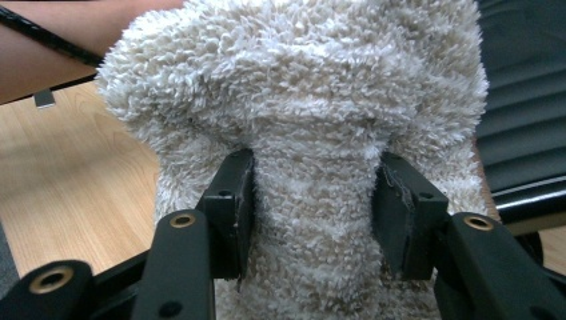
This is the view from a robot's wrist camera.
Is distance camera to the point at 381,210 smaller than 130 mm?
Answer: Yep
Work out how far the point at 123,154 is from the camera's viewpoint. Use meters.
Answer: 0.327 m
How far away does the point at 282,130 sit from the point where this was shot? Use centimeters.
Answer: 9.0 cm
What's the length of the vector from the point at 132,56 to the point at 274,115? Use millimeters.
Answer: 51 mm
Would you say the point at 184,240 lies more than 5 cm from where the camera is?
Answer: Yep
